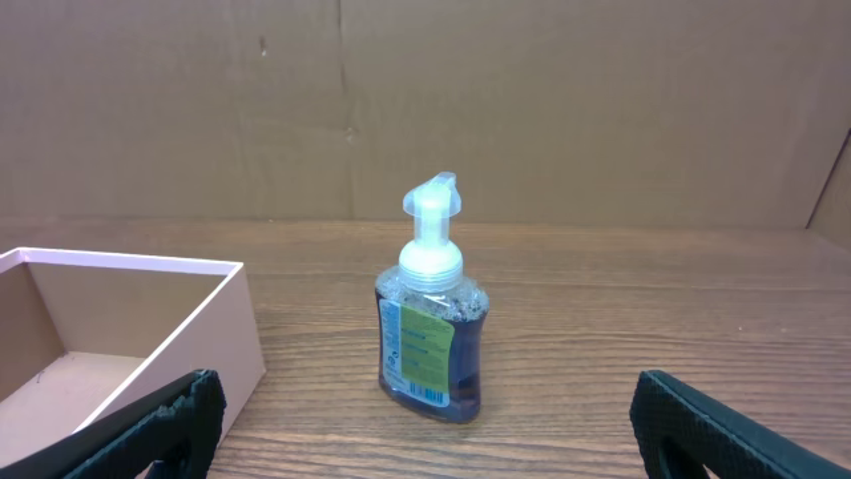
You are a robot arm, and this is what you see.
### Is the box at <120, 319> right of the claw?
A) No B) Yes
A

### i'm wondering: would 120 millimeters forward leave the fingertips short of the box at <120, 319>?
A) No B) Yes
B

### i want the box at <120, 319> where the bottle at <432, 301> is. how far left/right, up/down and forward/back in camera terms?
A) right: 252 millimeters, then down: 26 millimeters, then back: 72 millimeters B) left: 252 millimeters, then down: 26 millimeters, then back: 72 millimeters C) right: 252 millimeters, then up: 26 millimeters, then back: 72 millimeters D) left: 252 millimeters, then up: 26 millimeters, then back: 72 millimeters
C

